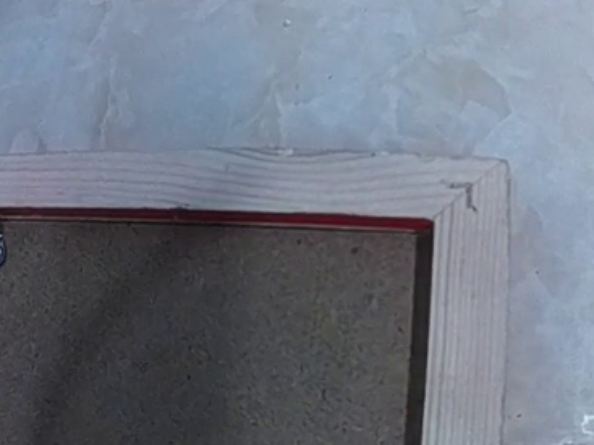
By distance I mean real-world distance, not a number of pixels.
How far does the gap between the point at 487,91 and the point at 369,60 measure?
0.033m

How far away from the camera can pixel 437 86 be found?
14.6 centimetres

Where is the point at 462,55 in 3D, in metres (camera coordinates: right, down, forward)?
(0.044, -0.046, 0.148)

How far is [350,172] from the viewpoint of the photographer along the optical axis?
0.137 metres

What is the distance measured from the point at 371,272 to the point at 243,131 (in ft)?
0.173

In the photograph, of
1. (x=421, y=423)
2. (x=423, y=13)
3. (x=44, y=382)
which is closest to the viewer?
(x=421, y=423)

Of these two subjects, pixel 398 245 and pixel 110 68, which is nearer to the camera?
pixel 398 245

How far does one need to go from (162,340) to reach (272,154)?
0.172 feet

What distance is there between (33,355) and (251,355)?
6.0 centimetres

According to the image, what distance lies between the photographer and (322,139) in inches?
5.79

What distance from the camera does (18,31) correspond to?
7.43 inches

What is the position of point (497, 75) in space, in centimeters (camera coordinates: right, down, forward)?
(5.3, -4.0, 14.3)

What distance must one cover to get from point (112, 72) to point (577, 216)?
0.140 metres

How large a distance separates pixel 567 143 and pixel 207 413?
110 millimetres

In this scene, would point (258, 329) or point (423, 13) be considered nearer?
point (258, 329)

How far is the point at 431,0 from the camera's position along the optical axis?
0.155m

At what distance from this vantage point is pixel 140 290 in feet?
0.452

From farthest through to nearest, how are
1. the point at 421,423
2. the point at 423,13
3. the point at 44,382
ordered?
the point at 423,13
the point at 44,382
the point at 421,423

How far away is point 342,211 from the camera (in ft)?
0.435

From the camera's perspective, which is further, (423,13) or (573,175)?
(423,13)

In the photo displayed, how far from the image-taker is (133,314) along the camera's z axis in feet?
0.445

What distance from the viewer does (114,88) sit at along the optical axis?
0.168 meters

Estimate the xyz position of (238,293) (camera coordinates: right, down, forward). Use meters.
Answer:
(-0.014, 0.017, 0.133)
